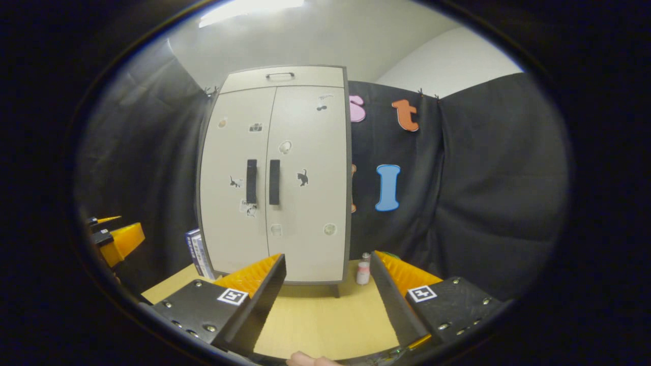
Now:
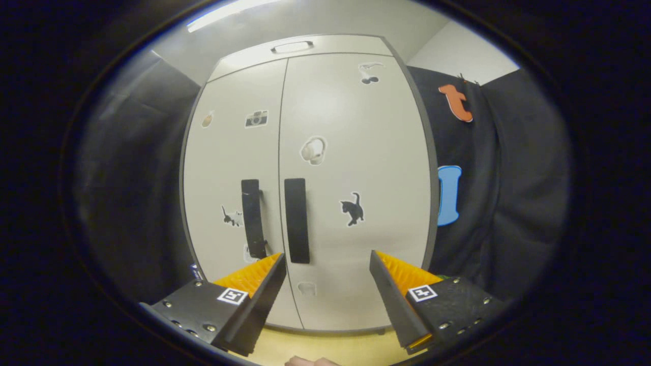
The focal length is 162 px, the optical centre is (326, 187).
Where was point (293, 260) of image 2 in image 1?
[269, 203]
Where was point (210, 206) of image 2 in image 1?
[221, 176]
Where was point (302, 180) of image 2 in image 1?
[278, 160]
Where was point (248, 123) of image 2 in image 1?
[250, 129]
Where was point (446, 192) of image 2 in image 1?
[385, 185]
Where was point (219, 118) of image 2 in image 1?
[231, 122]
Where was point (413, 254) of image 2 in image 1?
[337, 207]
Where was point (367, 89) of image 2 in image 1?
[318, 114]
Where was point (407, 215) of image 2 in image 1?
[331, 183]
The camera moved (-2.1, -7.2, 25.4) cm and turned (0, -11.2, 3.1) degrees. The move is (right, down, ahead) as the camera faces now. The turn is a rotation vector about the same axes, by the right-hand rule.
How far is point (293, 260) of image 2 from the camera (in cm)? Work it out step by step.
Match in image 1: (269, 203)
Lens distortion: too large to triangulate
Depth ≈ 23.0 cm
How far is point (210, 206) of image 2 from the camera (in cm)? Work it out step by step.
Match in image 1: (221, 176)
Lens distortion: too large to triangulate
Depth ≈ 27.4 cm
